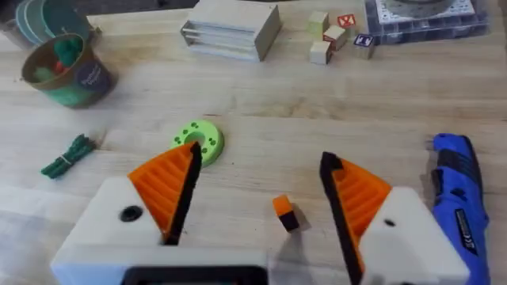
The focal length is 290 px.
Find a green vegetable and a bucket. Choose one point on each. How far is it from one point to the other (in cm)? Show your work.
Green vegetable: pixel (68, 155), depth ≈ 53.5 cm
Bucket: pixel (70, 70), depth ≈ 53.9 cm
Difference across the image ≈ 15.9 cm
Depth difference = 53.9 − 53.5 = 0.4 cm
Distance = √(difference across the image² + depth difference²) = √(15.9² + 0.4²) = 15.9 cm
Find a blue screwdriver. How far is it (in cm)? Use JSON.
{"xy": [461, 201], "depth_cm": 33.4}
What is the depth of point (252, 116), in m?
0.51
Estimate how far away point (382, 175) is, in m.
0.41
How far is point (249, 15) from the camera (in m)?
0.57
